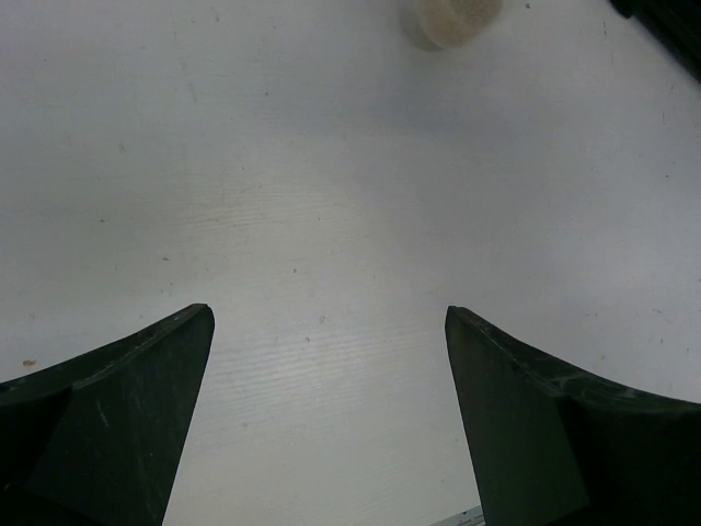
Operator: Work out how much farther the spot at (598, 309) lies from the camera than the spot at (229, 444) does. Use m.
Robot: Approx. 0.145 m.
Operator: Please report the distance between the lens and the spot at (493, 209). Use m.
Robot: Approx. 0.413 m.
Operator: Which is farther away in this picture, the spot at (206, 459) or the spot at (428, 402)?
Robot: The spot at (428, 402).
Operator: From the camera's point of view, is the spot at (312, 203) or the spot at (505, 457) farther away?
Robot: The spot at (312, 203).
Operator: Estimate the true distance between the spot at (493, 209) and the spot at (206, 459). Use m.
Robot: Approx. 0.330 m.
